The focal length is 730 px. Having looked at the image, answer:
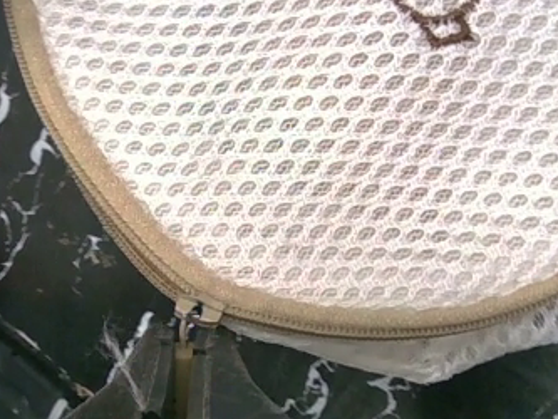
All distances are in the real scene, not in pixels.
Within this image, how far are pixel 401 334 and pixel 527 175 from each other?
0.04 meters

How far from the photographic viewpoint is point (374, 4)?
0.486 feet

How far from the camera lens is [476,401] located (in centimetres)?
24.2

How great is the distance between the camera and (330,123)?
0.472 feet

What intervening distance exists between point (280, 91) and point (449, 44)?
0.03 metres

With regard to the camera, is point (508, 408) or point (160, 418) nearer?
point (160, 418)

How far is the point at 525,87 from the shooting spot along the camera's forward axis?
0.476ft

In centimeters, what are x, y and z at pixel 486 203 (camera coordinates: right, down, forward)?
(4.0, -0.1, 14.4)

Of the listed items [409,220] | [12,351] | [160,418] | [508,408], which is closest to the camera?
[160,418]

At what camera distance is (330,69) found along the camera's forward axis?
0.477ft

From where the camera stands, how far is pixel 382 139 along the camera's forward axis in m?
0.14

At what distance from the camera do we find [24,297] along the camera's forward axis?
32.0cm

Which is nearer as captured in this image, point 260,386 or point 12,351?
point 260,386

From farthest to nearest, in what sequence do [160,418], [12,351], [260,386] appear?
1. [12,351]
2. [260,386]
3. [160,418]

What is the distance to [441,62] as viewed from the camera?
0.15 m

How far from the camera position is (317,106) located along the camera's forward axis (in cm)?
14.4

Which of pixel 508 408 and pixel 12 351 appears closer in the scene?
pixel 508 408

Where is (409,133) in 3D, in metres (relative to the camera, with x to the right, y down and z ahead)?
(0.025, -0.015, 0.145)

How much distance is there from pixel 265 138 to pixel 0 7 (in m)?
0.27

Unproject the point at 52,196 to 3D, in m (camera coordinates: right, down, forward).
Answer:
(-0.103, -0.006, 0.324)

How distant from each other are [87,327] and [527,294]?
21.2cm

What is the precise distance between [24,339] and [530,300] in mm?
246
